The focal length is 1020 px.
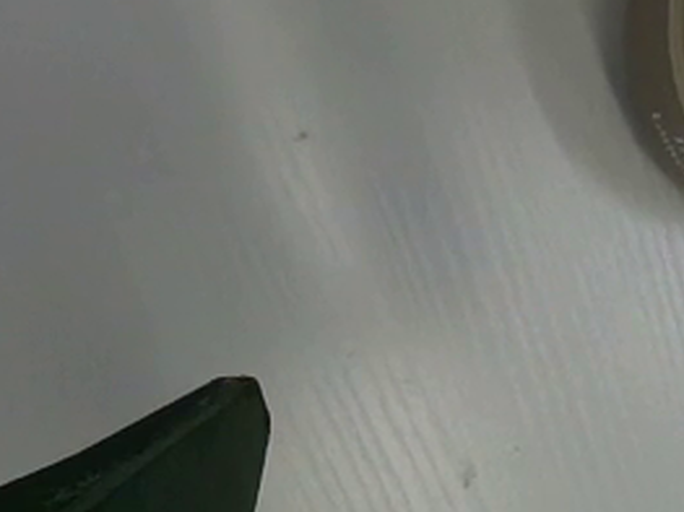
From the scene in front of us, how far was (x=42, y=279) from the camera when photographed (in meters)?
0.265

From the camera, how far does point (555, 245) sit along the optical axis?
0.921 feet

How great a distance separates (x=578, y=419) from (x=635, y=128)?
3.36 inches

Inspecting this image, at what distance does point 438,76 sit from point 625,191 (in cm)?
6.3

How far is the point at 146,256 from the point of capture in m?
0.267

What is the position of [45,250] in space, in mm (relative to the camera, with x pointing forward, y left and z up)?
(264, 70, 1)

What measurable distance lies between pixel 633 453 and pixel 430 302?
7.7cm

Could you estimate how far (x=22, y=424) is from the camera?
0.876ft

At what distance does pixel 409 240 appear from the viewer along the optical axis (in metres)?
0.276

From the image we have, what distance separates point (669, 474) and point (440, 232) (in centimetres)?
10.2

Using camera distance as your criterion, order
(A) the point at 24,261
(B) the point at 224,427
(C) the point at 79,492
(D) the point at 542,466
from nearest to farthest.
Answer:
1. (C) the point at 79,492
2. (B) the point at 224,427
3. (A) the point at 24,261
4. (D) the point at 542,466

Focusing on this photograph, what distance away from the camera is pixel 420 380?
279 mm

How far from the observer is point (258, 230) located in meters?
0.270

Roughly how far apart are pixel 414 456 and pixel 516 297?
0.170 feet

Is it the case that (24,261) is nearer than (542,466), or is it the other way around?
(24,261)

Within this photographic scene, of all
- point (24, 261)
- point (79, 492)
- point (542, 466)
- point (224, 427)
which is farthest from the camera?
point (542, 466)

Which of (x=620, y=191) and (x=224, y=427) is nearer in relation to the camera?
(x=224, y=427)

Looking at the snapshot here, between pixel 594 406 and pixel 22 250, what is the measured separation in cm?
15.6

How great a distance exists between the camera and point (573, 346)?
284 mm

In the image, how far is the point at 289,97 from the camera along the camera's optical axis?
0.268 m

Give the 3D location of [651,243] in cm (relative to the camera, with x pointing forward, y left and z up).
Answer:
(28.5, -8.9, 0.4)

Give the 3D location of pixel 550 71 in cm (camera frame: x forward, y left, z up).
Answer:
(27.6, -5.7, 5.1)

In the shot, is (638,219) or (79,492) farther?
(638,219)
